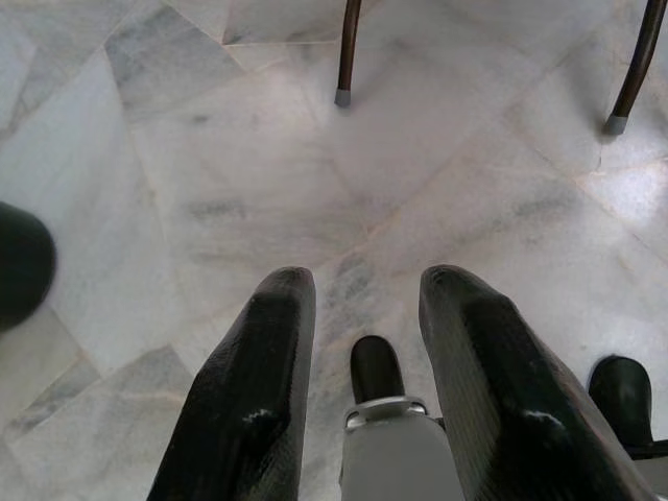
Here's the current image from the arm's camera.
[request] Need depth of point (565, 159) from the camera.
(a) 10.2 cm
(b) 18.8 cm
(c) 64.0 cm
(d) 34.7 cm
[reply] (c) 64.0 cm
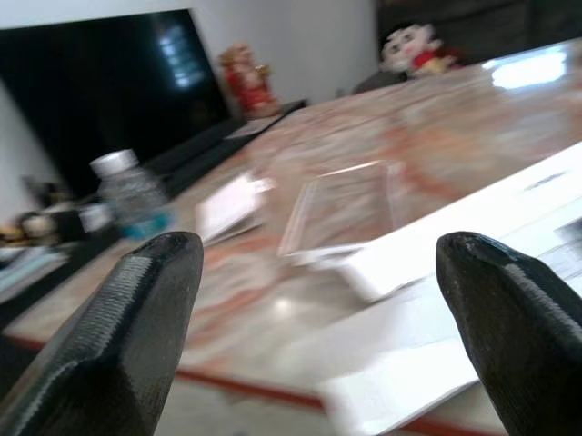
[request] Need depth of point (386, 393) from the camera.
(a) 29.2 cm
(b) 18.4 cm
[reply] (b) 18.4 cm
